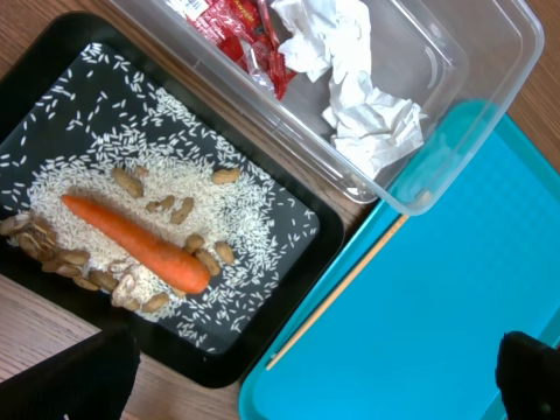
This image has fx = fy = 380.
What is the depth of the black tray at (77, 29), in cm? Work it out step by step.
Actual size ≈ 19.5 cm
Edge pixels: (57, 302), (214, 113)
Size in the image = √((214 − 57)² + (302 − 113)²) = 246 px
Depth = focal length × actual size / size in the image = 380 × 19.5 / 246 = 30.1 cm
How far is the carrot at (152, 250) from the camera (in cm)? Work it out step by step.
Actual size ≈ 12.5 cm
Edge pixels: (73, 196), (206, 287)
Size in the image = √((206 − 73)² + (287 − 196)²) = 161 px
Depth = focal length × actual size / size in the image = 380 × 12.5 / 161 = 29.5 cm
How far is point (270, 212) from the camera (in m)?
0.352
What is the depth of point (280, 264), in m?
0.362
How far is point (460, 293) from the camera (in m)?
0.425
